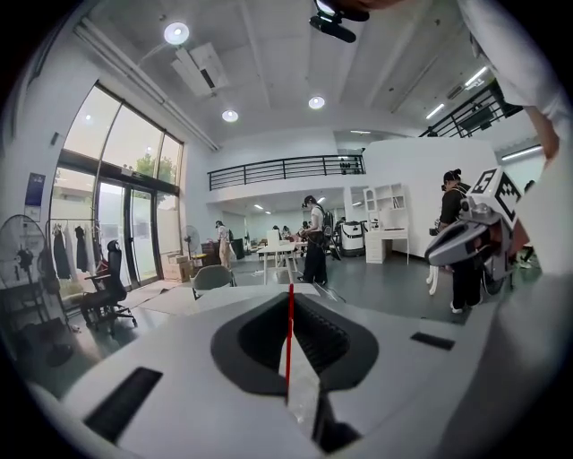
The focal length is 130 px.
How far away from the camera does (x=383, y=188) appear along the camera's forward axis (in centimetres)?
306.3

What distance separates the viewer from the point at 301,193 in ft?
15.846

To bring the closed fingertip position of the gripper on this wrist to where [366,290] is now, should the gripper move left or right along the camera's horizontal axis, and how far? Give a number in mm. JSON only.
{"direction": "right", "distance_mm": 1230}

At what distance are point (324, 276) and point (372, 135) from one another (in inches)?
255.47

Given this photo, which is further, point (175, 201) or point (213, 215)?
point (213, 215)

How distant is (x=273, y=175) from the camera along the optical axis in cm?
465.9

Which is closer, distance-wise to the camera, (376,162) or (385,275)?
(385,275)

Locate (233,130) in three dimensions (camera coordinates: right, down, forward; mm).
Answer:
(-2188, -3881, 4440)

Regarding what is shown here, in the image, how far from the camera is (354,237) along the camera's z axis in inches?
158.03

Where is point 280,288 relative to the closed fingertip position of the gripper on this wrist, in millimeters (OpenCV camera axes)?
(-54, 288, 628)

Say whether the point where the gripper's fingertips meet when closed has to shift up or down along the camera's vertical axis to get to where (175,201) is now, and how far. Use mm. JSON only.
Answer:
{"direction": "up", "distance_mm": 890}

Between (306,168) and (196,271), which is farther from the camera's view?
(306,168)

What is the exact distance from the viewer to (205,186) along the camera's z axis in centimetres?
454.2

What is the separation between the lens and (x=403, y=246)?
306.6cm

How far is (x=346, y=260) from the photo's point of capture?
3772 mm

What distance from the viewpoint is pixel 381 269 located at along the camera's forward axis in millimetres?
2622

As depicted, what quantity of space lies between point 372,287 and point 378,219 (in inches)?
83.06

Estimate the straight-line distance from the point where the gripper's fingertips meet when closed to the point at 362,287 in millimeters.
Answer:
2453

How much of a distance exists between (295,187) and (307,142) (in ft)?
6.314

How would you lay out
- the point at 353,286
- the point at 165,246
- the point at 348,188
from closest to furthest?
the point at 353,286 → the point at 165,246 → the point at 348,188

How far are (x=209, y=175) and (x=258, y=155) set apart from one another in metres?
2.059

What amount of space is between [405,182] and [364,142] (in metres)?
4.094

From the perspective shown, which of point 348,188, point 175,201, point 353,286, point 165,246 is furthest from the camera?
point 348,188

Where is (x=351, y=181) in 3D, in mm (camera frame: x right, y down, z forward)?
(2277, -1716, 4526)

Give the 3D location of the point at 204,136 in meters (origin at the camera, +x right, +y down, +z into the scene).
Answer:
(-2.988, -3.272, 3.811)

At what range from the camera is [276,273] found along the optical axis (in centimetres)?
332.5

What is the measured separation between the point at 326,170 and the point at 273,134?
8.258 feet
